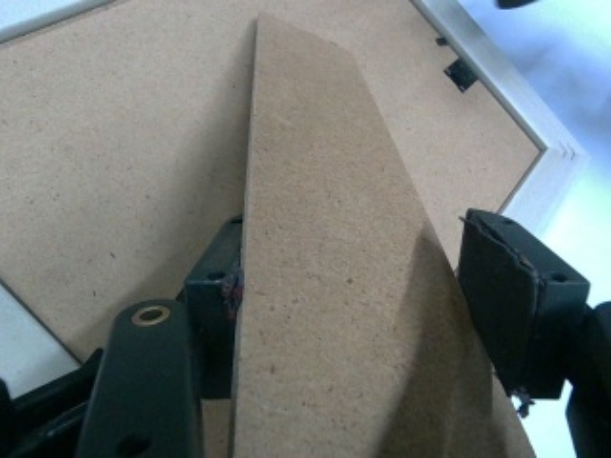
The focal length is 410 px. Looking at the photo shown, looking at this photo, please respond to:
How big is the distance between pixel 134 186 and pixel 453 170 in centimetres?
15.1

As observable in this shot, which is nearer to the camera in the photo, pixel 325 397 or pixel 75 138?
pixel 325 397

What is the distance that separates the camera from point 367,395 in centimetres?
6.5

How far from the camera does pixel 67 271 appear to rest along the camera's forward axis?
13.7 centimetres

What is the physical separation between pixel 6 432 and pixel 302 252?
0.170 feet

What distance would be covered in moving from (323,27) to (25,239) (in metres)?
0.172

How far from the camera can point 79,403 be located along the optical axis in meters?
0.063

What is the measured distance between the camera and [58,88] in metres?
0.159

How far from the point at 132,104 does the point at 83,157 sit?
3.0 centimetres

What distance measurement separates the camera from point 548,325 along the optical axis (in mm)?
69

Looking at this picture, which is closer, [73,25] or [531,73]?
[73,25]

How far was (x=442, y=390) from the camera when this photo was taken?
0.233 feet

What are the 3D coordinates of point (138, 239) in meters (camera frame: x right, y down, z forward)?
(-0.058, 0.004, 0.147)

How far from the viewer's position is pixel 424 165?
0.675 feet

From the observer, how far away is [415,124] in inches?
8.47

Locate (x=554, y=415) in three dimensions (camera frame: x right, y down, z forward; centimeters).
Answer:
(10.5, 7.9, 16.8)

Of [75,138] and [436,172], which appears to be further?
[436,172]

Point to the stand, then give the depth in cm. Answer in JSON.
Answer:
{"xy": [335, 266], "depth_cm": 8.2}
